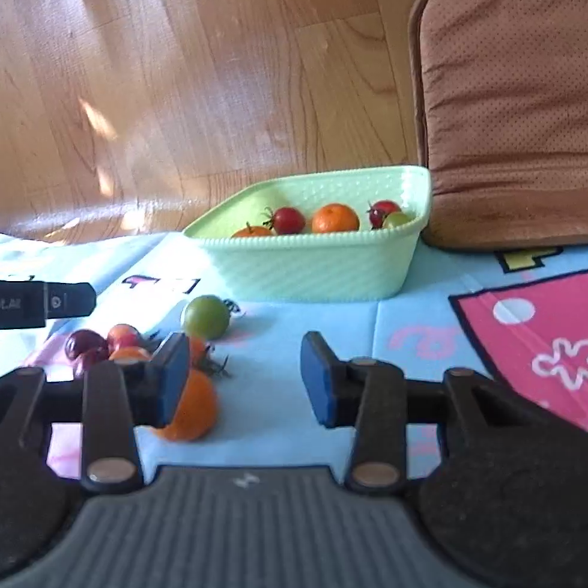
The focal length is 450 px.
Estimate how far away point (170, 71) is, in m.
0.472
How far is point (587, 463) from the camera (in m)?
0.046
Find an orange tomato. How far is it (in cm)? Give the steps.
Pixel: (335, 218)
Edges: (311, 219), (356, 216)
Span in pixels = √((356 − 311)² + (219 − 216)²) = 45 px
Real span ≈ 3.7 cm
Depth = focal length × real span ÷ span in pixels = 450 × 3.7 ÷ 45 = 37.0 cm
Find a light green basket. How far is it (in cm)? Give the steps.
Pixel: (361, 264)
Edges: (201, 250), (421, 229)
Span in pixels = √((421 − 201)² + (250 − 229)²) = 221 px
Real span ≈ 14.2 cm
Depth = focal length × real span ÷ span in pixels = 450 × 14.2 ÷ 221 = 28.9 cm
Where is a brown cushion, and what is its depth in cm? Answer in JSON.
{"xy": [561, 93], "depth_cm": 34.0}
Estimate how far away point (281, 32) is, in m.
0.416
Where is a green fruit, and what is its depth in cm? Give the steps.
Pixel: (205, 318)
Edges: (183, 310), (229, 323)
Span in pixels = √((229 − 183)² + (323 − 310)²) = 48 px
Real span ≈ 3.0 cm
Depth = focal length × real span ÷ span in pixels = 450 × 3.0 ÷ 48 = 28.1 cm
